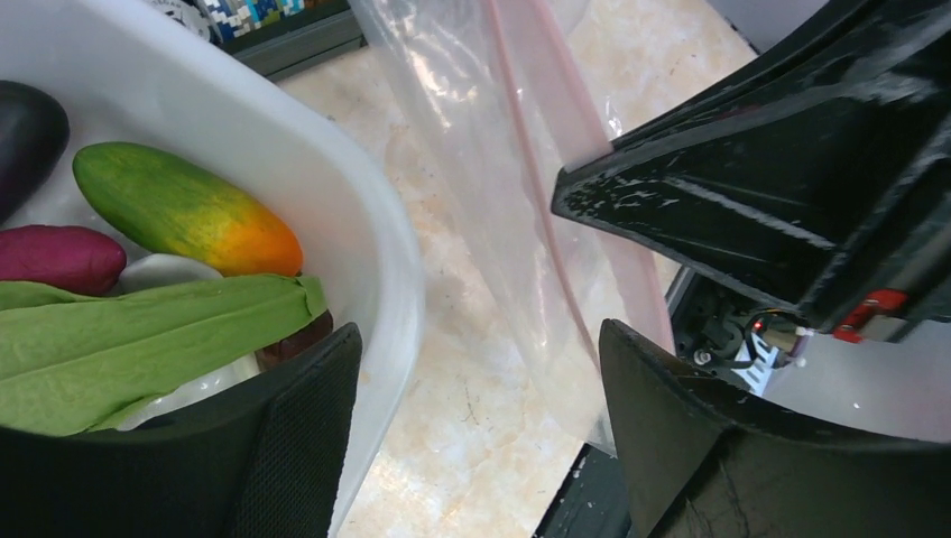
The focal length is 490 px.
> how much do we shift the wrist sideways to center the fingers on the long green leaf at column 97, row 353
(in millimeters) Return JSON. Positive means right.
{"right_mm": -170}
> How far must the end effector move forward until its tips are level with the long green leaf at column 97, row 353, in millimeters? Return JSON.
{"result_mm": 25}
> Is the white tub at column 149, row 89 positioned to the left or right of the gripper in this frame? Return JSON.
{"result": "left"}
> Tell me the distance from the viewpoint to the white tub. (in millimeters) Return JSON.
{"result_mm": 219}
